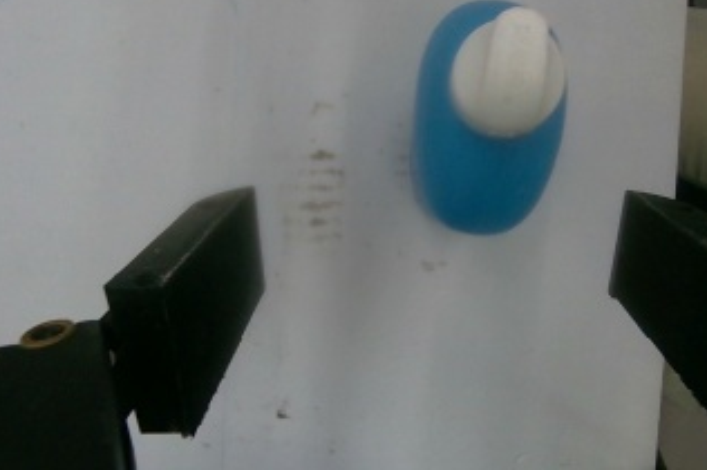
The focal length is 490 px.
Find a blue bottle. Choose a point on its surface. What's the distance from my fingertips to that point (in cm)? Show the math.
Where the fingertips would meet: at (431, 233), depth ≈ 11.4 cm
Blue bottle: at (493, 74), depth ≈ 13.3 cm
Ahead = object depth - fingertip depth = 13.3 - 11.4 = 1.9 cm
Right of the fingertips ≈ 1.9 cm
Down from the fingertips ≈ -4.2 cm
Straight-line distance = sqrt(ahead^2 + right^2 + down^2) = sqrt(1.9^2 + 1.9^2 + (-4.2)^2) = 5.0 cm
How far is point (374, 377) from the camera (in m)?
0.331
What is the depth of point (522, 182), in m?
0.164
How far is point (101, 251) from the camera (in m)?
0.335
